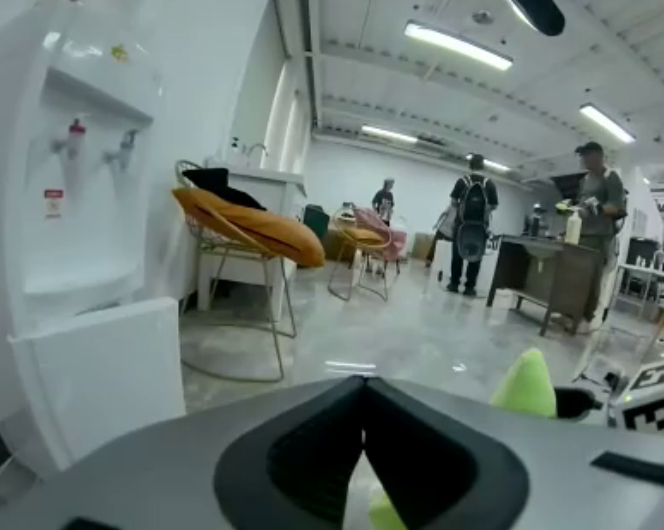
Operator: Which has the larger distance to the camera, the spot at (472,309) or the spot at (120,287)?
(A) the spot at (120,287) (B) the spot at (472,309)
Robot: (B)
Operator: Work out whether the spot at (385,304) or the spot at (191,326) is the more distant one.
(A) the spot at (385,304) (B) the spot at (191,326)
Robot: (A)
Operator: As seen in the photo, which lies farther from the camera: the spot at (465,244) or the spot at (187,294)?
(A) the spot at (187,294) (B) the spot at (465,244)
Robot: (B)
